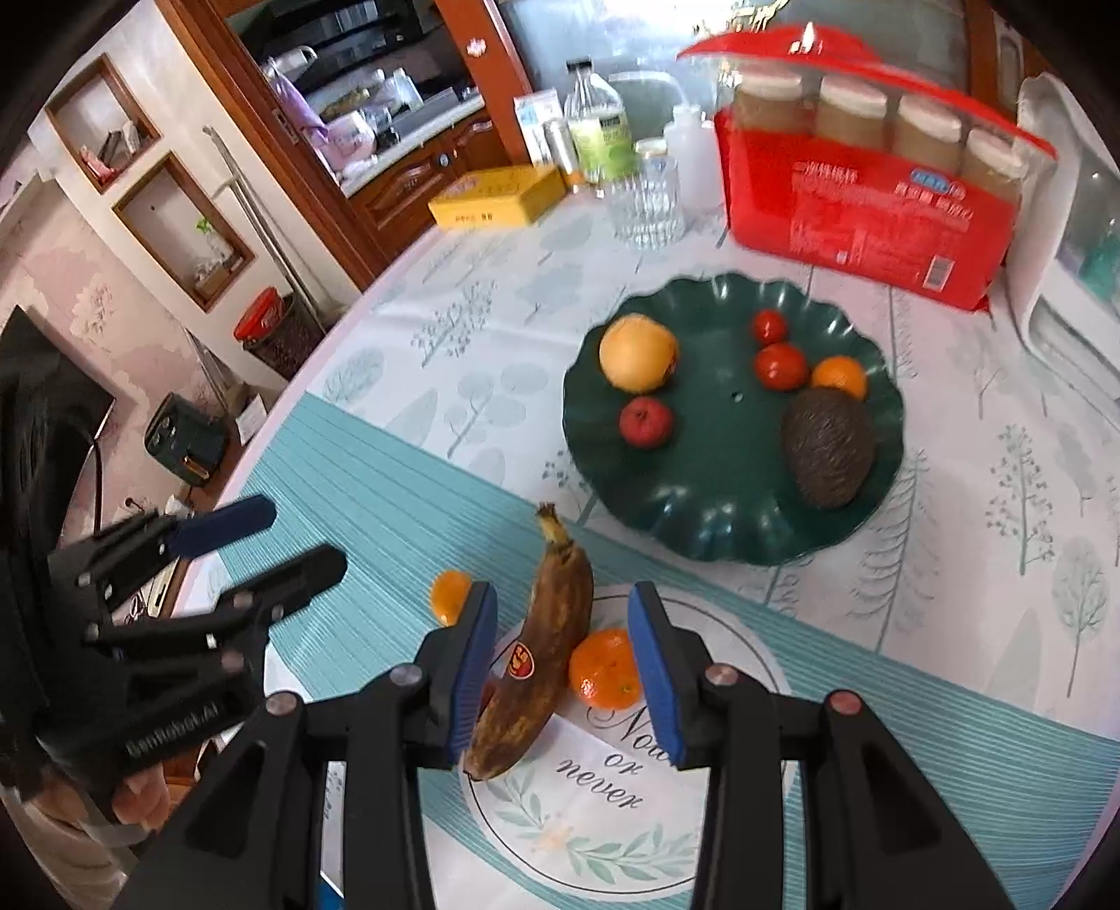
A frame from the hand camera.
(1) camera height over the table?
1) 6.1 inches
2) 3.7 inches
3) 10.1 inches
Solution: 3) 10.1 inches
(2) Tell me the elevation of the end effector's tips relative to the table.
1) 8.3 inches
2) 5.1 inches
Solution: 2) 5.1 inches
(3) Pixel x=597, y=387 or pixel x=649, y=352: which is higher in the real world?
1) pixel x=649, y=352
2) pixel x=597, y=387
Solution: 1) pixel x=649, y=352
